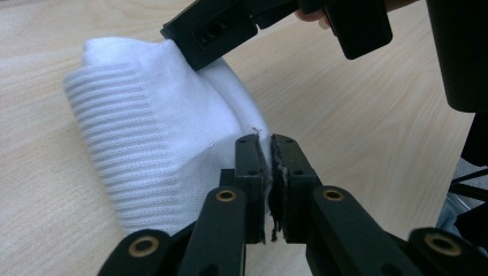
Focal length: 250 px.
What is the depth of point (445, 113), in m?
0.252
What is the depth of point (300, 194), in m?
0.074
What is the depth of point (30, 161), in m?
0.109
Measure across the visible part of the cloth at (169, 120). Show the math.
True span ≈ 6.5 cm
Edges: (91, 153), (245, 88)
Span in pixels = √((245 - 91)² + (153 - 88)²) = 167 px
